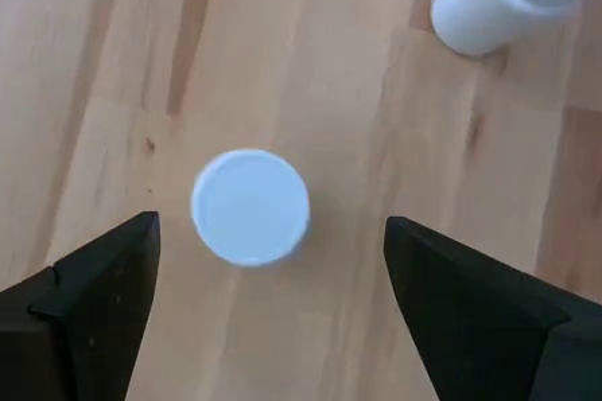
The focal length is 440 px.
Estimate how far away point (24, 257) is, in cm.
19.7
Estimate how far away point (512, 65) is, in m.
0.208
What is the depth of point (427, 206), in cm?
20.2
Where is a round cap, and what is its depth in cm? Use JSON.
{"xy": [251, 194], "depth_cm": 13.1}
